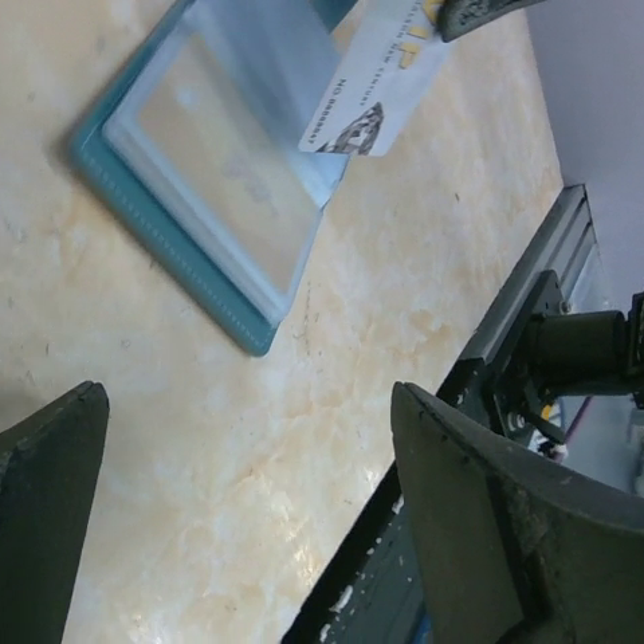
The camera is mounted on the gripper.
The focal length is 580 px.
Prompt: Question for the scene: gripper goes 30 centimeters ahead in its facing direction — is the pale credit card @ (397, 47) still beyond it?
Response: No

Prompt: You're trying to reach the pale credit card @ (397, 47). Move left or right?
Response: right

